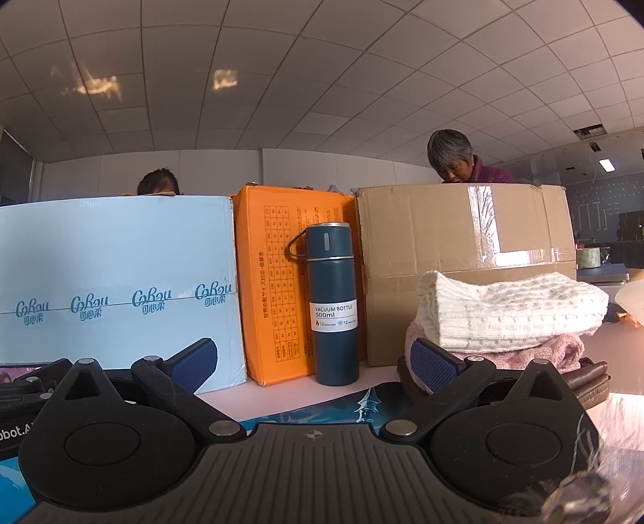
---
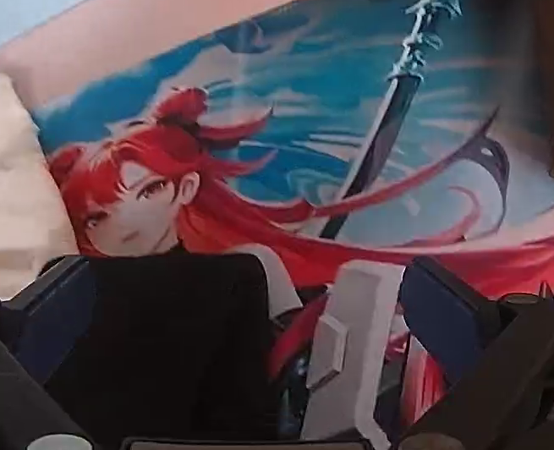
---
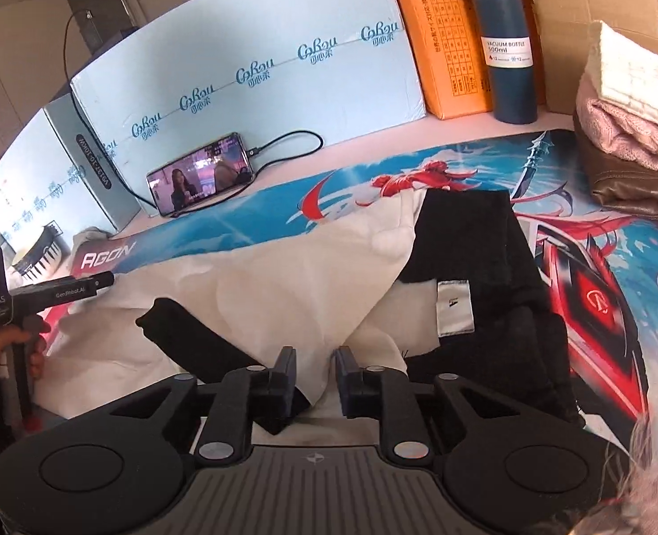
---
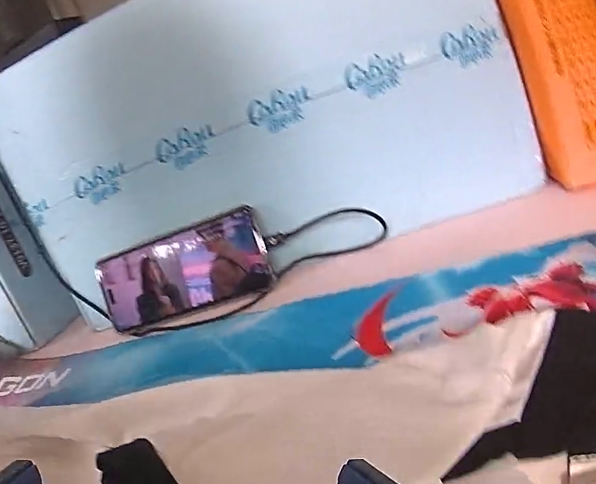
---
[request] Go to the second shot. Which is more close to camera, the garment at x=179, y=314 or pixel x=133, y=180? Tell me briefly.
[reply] Looks like the garment at x=179, y=314.
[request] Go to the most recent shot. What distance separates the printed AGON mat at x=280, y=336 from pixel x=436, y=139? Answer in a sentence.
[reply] I get 0.223 meters.
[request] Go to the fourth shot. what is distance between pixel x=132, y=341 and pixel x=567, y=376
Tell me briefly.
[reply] 0.379 meters
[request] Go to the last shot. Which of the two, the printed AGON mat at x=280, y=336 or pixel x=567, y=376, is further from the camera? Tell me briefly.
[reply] the printed AGON mat at x=280, y=336
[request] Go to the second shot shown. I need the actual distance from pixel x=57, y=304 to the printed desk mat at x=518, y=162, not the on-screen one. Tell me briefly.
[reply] Around 0.159 meters.
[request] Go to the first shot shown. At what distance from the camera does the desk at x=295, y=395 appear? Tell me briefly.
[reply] About 0.377 meters from the camera.
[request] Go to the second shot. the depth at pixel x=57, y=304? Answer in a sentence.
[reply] It's 0.114 meters away.
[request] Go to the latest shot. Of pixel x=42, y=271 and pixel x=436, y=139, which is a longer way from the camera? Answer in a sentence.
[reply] I think pixel x=42, y=271.
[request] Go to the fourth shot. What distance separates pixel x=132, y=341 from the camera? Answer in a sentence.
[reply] The camera is 0.492 meters from pixel x=132, y=341.
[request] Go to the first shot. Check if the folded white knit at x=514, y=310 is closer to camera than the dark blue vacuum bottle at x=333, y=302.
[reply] Yes
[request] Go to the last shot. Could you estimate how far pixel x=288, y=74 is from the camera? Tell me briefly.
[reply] 0.467 meters, roughly.
